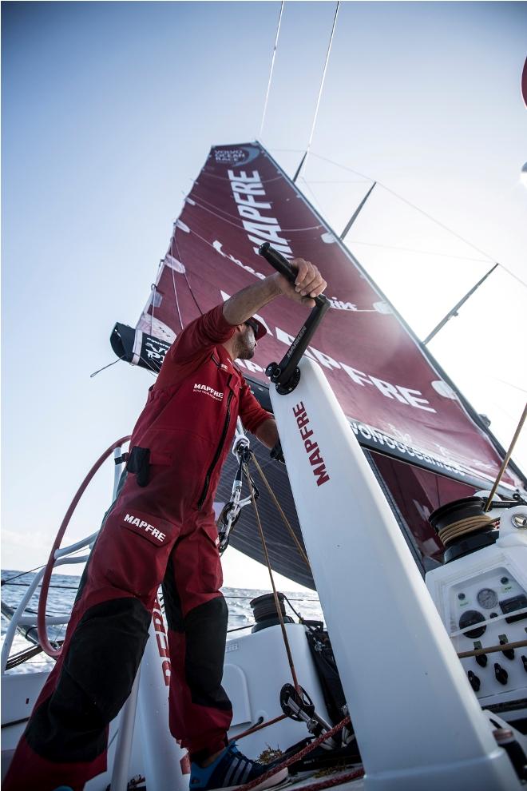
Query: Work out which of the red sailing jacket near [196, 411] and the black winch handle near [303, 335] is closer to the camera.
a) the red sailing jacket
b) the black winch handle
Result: b
